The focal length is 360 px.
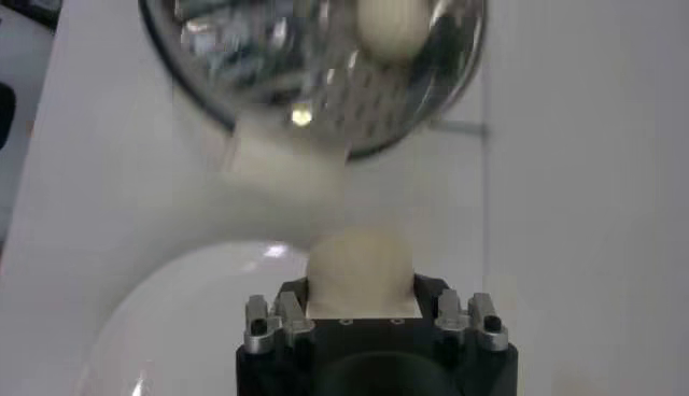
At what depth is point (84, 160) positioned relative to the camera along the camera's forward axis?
1.274 ft

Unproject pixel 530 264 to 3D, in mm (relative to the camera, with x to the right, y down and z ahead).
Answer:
(236, 80, 461)

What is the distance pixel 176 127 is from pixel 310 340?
370mm

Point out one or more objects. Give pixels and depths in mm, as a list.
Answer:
- steamer (312, 64): 352 mm

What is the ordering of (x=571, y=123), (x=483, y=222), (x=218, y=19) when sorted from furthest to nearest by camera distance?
(x=483, y=222), (x=571, y=123), (x=218, y=19)

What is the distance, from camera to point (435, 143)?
1.879 feet

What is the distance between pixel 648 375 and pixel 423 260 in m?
0.274

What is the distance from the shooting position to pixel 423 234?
539 mm

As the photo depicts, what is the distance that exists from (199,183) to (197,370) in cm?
21.4

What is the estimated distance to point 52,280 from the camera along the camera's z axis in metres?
0.363

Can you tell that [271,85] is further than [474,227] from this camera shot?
No

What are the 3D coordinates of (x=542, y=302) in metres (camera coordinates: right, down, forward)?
(0.238, 0.124, 0.436)

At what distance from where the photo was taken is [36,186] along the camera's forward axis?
1.209 feet

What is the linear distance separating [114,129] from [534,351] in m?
0.559

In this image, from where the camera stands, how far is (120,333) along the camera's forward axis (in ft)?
1.213

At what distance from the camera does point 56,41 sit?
0.396m

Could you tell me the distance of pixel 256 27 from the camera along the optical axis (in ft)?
1.104

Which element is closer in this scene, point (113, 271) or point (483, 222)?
point (113, 271)
